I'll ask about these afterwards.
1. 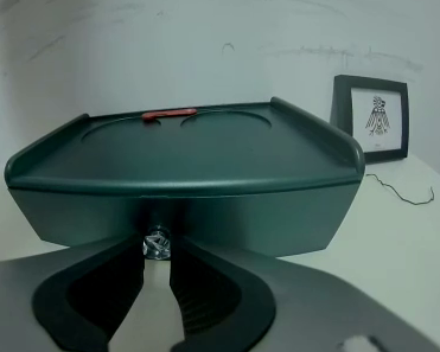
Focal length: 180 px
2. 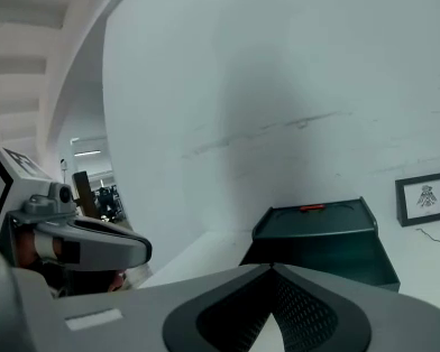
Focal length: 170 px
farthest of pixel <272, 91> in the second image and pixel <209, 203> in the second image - pixel <209, 203> in the second image
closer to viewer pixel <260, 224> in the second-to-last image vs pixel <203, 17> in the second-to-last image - pixel <260, 224> in the second-to-last image
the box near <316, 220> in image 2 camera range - 31cm
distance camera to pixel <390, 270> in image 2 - 12cm
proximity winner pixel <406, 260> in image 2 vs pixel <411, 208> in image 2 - pixel <406, 260> in image 2
